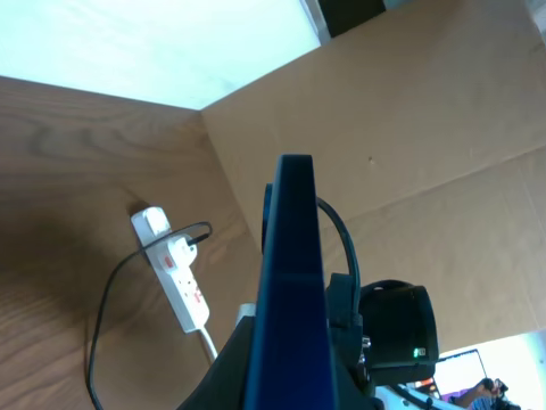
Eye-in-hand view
> How far from the spot at pixel (534, 237) is the spot at pixel (80, 111)? Use cm.
93.6 centimetres
> Checking: how far is the spot at pixel (534, 237) from my camera right now? Use cm.
80.4 centimetres
> Is it the case that the spot at pixel (80, 111) is closer to the camera than the spot at pixel (385, 60)? (Y/N)
Y
> What's the depth of the spot at pixel (398, 172) in this frame? Use cm.
85.4 centimetres
> Would you say the spot at pixel (84, 240) sits under 90 centimetres away from the camera? (Y/N)
Y
> Give me the difference in range between the spot at pixel (340, 167) and the spot at pixel (61, 35), the first being farther. Use cm.
45.2 centimetres
